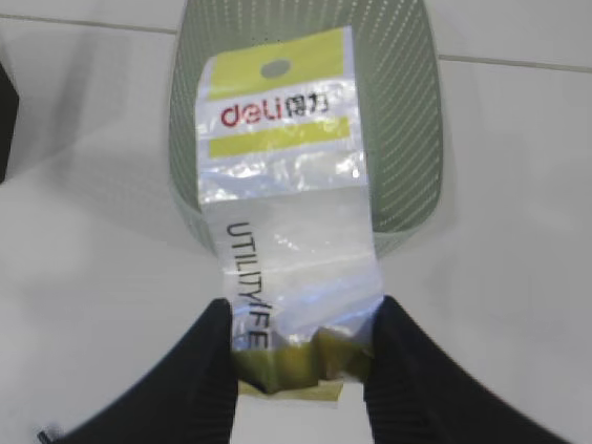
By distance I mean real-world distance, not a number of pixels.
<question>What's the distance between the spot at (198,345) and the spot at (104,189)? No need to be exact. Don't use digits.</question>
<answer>Eleven inches</answer>
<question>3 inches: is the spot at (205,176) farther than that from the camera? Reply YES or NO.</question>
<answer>YES</answer>
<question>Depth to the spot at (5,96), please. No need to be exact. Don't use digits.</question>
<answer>Fourteen inches</answer>
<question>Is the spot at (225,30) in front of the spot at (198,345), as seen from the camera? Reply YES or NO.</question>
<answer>NO</answer>
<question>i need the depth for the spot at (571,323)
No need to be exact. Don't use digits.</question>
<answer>Fourteen inches</answer>
